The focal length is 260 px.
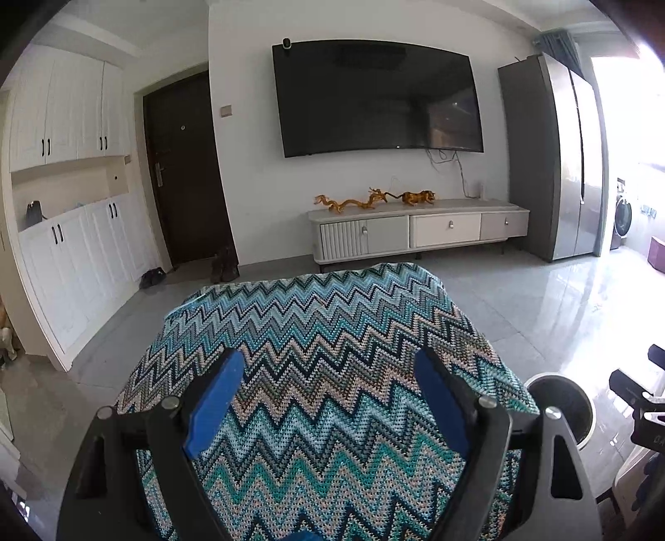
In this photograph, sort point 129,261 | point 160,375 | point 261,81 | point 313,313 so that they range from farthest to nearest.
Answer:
point 129,261, point 261,81, point 313,313, point 160,375

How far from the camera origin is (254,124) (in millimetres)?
1480

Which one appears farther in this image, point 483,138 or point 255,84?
point 483,138

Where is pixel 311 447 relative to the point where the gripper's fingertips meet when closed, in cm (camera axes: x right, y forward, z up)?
(-1.9, 10.1, -14.5)

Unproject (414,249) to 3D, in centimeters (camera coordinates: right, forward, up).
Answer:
(58.3, 167.6, 21.0)

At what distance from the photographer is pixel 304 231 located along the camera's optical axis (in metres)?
1.828

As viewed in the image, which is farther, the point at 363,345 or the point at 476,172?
the point at 476,172

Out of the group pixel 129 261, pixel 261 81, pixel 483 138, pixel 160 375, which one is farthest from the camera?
pixel 129 261

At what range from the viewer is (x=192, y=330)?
451 millimetres

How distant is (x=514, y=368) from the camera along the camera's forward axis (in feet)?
2.544

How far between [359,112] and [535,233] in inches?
67.73

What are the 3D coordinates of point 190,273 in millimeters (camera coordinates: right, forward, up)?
(-1314, 2179, 66)

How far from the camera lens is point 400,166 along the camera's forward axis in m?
1.686

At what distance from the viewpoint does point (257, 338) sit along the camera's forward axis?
0.420 m

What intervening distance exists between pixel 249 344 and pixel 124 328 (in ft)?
5.651

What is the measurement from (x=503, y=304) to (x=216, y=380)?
58.33 inches

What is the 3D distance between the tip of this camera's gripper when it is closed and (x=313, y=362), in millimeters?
244

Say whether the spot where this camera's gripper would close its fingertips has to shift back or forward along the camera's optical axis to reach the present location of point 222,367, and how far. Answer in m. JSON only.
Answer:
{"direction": "back", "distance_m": 0.036}

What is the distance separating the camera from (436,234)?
1.636 m

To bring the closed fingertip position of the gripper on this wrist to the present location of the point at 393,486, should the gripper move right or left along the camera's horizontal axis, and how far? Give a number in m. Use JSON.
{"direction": "right", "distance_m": 0.062}

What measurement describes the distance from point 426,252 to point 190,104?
261.0cm

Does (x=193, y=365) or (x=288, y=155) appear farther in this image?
(x=288, y=155)

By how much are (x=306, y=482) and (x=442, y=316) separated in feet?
1.118

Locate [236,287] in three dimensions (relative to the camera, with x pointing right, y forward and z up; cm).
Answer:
(-22.9, 60.5, -1.7)

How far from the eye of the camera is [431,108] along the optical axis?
1.469 metres

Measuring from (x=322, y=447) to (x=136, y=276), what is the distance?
2550mm

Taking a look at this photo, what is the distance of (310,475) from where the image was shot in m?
0.200
